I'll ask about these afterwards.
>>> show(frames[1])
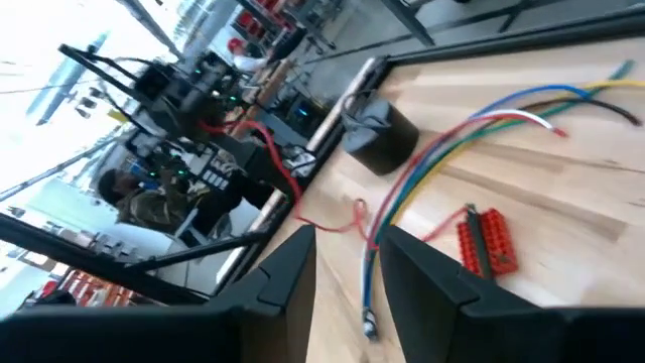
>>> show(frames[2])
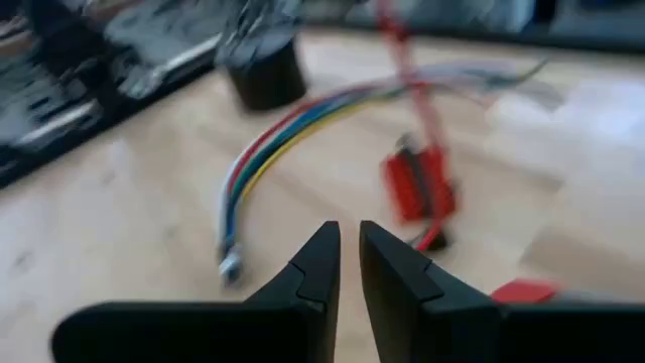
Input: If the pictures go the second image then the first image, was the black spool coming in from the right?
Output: no
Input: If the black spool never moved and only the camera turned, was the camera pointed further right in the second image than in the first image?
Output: yes
